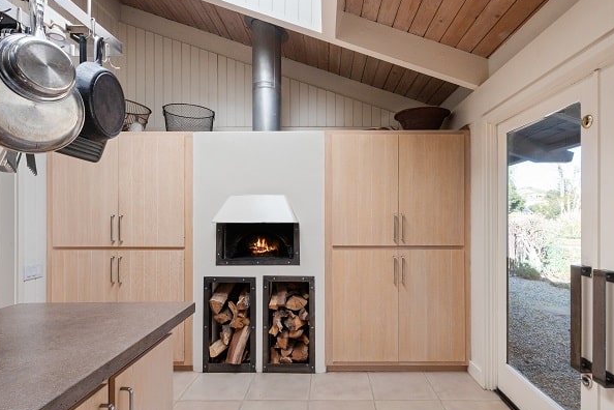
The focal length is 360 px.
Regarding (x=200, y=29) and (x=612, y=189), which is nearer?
(x=612, y=189)

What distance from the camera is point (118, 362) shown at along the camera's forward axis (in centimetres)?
112

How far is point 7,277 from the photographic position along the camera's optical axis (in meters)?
2.80

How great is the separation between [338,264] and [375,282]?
344 millimetres

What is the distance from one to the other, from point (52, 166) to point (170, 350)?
231 cm

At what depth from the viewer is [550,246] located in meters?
2.02

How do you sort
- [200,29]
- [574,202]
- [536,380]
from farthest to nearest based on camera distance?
[200,29], [536,380], [574,202]

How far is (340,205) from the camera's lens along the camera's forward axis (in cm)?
299

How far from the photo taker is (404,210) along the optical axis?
2944 mm

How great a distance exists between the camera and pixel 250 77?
385 centimetres

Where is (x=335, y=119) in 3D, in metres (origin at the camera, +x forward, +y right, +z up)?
(3.82, 0.31, 0.91)

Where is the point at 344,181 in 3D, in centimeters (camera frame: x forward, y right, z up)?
(300, 33, 19)

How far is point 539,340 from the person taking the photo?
2146mm

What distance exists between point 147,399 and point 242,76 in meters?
3.21

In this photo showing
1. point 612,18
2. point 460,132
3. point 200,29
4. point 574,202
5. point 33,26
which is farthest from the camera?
point 200,29

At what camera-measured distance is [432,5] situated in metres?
2.09

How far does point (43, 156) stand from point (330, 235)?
244 centimetres

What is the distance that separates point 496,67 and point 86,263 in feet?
11.6

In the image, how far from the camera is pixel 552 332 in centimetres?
202

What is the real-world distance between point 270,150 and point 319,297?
130 cm

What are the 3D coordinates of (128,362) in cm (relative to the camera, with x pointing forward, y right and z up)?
(125, -60, -54)

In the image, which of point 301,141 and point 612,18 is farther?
point 301,141

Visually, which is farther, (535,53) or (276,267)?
(276,267)
